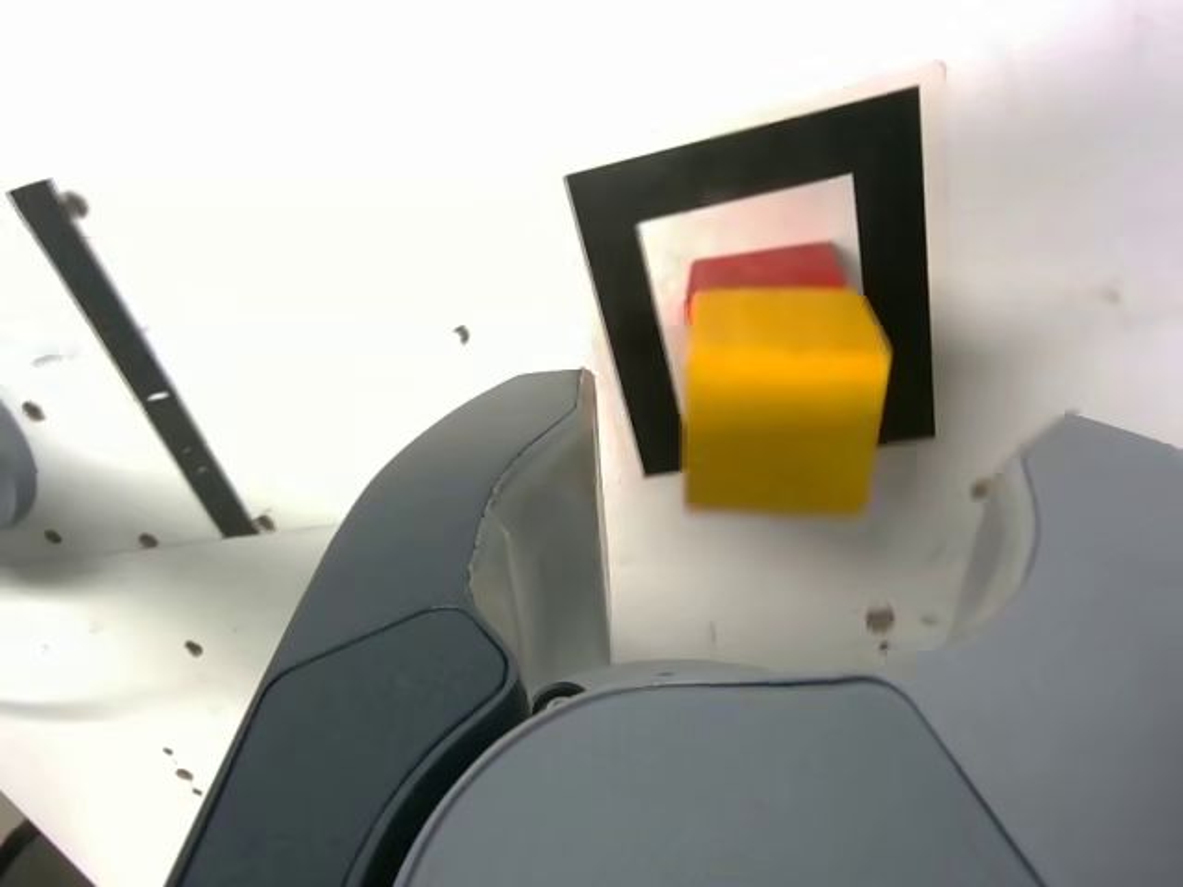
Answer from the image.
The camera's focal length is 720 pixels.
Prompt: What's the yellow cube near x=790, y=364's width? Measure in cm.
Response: 4.0 cm

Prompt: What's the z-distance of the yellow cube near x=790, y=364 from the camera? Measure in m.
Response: 0.146 m

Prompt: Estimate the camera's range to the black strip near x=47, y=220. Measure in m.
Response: 0.249 m

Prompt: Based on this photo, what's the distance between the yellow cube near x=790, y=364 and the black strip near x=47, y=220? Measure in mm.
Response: 258 mm

